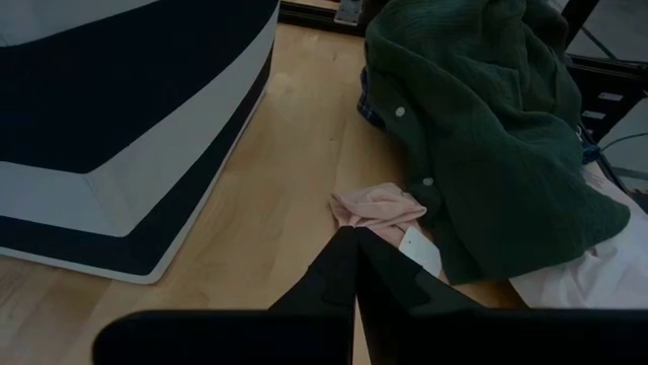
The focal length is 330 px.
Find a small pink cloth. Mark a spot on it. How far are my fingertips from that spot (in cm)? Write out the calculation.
Where the fingertips would meet: at (357, 243), depth ≈ 11.0 cm
Small pink cloth: at (379, 208), depth ≈ 32.4 cm
Ahead = object depth - fingertip depth = 32.4 - 11.0 = 21.4 cm
Right of the fingertips ≈ 4.2 cm
Down from the fingertips ≈ 0.3 cm
Straight-line distance = √(ahead² + right² + down²) = √(21.4² + 4.2² + 0.3²) = 21.8 cm
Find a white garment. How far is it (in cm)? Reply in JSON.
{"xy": [599, 280], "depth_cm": 23.2}
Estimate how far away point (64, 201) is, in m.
0.178
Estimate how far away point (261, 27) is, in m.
0.293
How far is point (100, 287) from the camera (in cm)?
26.9
